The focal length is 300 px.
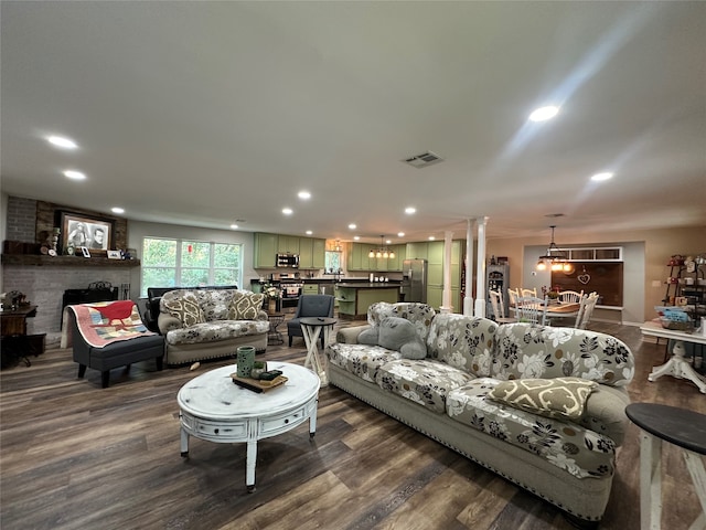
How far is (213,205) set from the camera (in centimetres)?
491

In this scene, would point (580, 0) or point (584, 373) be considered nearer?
point (580, 0)

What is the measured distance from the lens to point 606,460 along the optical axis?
1.54 metres

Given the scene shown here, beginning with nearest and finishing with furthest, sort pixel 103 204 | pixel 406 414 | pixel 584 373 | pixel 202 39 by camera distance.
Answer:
pixel 202 39, pixel 584 373, pixel 406 414, pixel 103 204

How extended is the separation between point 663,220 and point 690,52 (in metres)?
6.15

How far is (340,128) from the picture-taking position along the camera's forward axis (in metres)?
2.19

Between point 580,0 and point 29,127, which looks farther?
point 29,127

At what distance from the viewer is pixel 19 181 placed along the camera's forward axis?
12.4 feet

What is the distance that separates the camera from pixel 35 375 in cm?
351

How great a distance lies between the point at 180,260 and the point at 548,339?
305 inches

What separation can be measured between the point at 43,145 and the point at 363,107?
2.85 m

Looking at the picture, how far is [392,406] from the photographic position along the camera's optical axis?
2.67m

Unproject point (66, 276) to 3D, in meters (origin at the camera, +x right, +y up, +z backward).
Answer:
(-5.20, -0.21, -5.39)

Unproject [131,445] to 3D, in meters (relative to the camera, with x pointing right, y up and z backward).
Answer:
(-1.67, -1.37, -2.25)

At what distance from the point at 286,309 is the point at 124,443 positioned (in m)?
6.04

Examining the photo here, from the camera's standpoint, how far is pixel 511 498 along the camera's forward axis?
180cm

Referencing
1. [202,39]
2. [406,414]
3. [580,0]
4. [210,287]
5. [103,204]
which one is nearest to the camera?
[580,0]

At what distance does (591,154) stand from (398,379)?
252 centimetres

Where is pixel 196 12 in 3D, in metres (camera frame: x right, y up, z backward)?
(-0.64, 1.03, -1.21)

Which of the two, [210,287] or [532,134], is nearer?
[532,134]

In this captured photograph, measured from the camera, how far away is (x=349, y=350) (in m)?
3.22

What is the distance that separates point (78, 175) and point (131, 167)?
89 centimetres

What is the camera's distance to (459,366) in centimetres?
276
